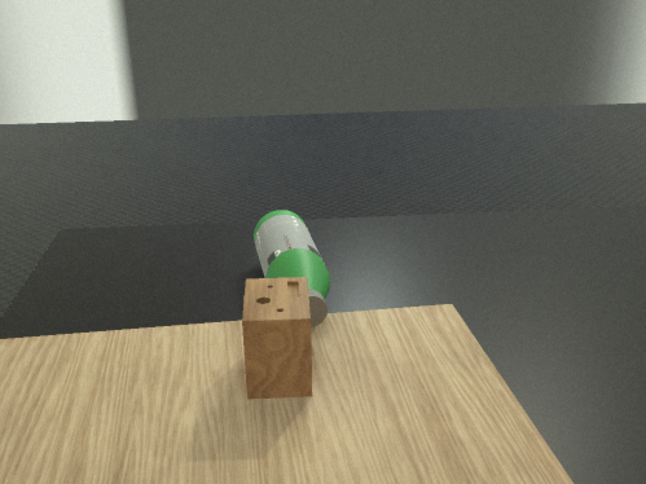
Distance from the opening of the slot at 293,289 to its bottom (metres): 0.003
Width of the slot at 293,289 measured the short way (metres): 0.009
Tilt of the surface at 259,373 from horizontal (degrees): 90
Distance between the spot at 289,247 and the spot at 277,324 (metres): 0.158
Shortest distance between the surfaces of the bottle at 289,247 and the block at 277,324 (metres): 0.010
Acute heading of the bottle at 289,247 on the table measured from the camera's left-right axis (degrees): 79
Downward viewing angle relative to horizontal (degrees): 22
